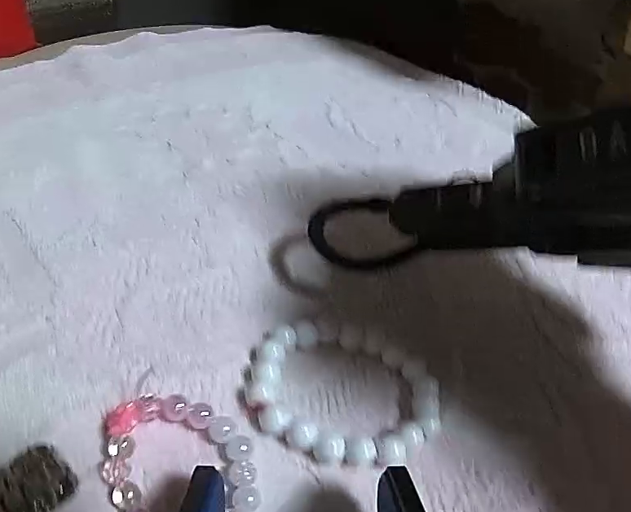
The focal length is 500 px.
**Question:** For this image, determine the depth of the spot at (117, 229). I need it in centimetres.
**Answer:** Its depth is about 20.3 centimetres.

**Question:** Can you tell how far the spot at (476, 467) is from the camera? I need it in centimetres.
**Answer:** Approximately 14.5 centimetres.

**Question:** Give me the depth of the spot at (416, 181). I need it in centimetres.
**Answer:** Approximately 27.3 centimetres.

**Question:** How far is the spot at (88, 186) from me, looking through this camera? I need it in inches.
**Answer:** 8.9 inches, roughly.

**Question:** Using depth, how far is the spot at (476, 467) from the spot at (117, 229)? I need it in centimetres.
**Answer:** Around 16.8 centimetres.

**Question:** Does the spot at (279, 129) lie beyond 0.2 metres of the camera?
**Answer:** Yes.

